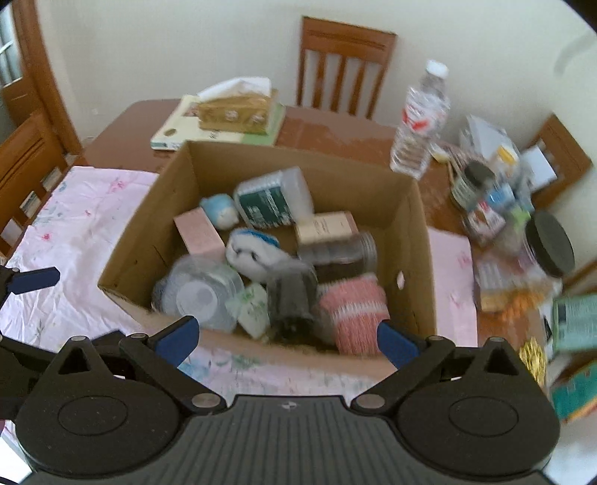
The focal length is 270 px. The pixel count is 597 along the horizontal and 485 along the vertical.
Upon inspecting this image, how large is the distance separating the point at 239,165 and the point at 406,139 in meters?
0.28

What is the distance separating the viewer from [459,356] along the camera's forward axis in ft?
0.25

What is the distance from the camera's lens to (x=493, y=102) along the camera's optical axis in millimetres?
877

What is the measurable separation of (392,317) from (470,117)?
1.12 metres

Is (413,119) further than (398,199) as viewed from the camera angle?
Yes

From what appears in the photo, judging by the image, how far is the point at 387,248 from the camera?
0.36 m

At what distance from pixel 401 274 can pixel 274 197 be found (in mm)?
173

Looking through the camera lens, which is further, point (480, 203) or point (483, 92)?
point (483, 92)

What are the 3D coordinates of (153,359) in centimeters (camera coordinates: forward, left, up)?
(7.2, 4.0, -3.1)

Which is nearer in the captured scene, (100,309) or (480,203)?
(100,309)

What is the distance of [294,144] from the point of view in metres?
0.49

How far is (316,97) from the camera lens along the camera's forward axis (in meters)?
1.10

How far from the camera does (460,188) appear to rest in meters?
0.41

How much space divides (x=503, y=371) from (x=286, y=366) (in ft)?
0.79

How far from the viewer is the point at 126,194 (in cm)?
39.5

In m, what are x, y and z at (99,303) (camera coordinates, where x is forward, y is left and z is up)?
(0.298, 0.248, -0.062)

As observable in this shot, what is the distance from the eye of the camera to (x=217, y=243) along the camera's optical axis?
0.29 metres
